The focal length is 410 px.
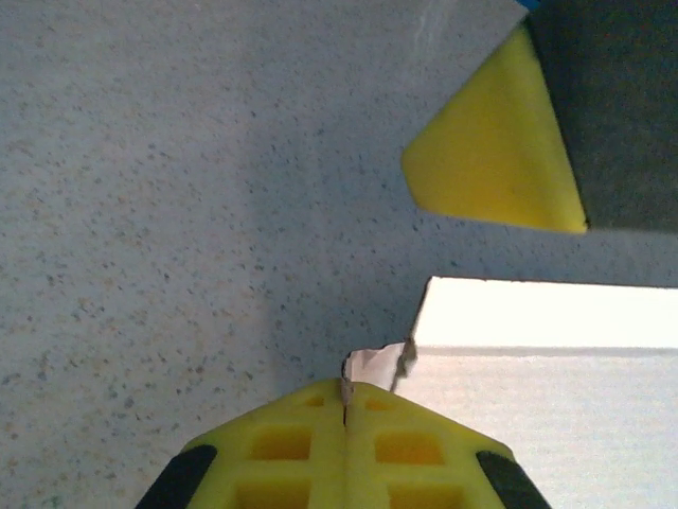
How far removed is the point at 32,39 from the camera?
0.914 feet

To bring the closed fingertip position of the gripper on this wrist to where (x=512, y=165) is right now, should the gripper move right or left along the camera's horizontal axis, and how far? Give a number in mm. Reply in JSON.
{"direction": "right", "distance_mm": 29}

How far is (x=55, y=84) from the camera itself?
25.9 cm

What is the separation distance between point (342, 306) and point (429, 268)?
59 mm

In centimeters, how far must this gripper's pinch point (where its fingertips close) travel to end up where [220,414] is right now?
9.5

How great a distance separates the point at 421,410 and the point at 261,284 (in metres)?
0.143

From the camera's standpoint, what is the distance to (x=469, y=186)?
0.082 m

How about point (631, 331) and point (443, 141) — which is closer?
point (443, 141)

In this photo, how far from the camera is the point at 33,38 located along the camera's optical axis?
0.280m

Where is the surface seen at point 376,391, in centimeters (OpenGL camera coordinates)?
(0.8, -2.8, -8.4)

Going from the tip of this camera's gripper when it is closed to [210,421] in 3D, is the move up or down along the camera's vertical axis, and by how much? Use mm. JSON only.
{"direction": "down", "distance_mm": 33}

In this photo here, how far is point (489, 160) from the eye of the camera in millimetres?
76

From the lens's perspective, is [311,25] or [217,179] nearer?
[217,179]

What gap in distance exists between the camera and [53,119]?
0.241 meters

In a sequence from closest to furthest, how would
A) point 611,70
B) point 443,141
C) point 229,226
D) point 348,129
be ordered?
1. point 611,70
2. point 443,141
3. point 229,226
4. point 348,129

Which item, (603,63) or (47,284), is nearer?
(603,63)

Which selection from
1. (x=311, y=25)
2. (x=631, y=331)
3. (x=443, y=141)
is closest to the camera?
(x=443, y=141)

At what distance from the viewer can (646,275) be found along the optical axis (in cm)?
27.2

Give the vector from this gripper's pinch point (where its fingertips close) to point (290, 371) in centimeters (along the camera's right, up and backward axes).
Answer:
(-2.3, -1.8, -9.1)

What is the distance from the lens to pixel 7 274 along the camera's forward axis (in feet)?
0.599

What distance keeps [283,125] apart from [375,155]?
0.066 meters

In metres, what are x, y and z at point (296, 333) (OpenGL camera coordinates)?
(-0.020, -0.038, -0.196)

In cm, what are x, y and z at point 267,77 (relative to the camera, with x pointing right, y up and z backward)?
(-5.4, 13.3, -31.1)

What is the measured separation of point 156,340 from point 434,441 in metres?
0.147

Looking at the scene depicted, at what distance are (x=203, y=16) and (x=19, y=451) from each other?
1.092 feet

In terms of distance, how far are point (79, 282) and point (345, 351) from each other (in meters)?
0.127

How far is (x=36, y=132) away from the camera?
233mm
